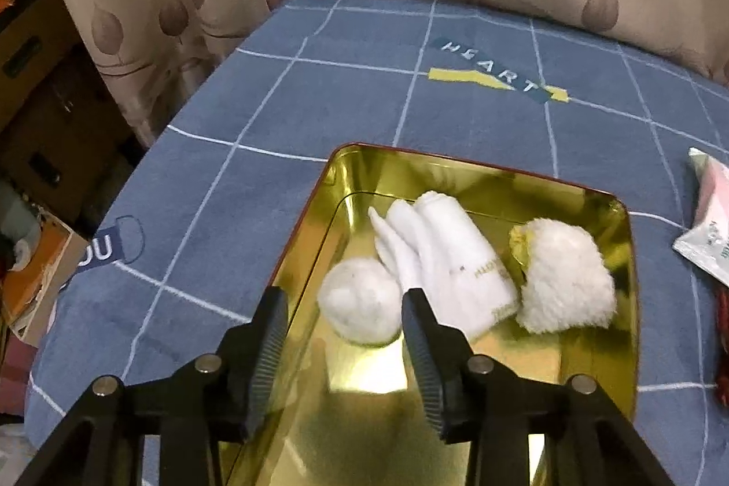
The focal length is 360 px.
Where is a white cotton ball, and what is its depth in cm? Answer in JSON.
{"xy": [357, 298], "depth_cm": 15.9}
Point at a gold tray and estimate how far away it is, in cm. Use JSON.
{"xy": [344, 468], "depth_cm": 13.9}
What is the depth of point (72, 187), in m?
0.61
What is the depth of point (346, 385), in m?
0.17
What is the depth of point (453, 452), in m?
0.14
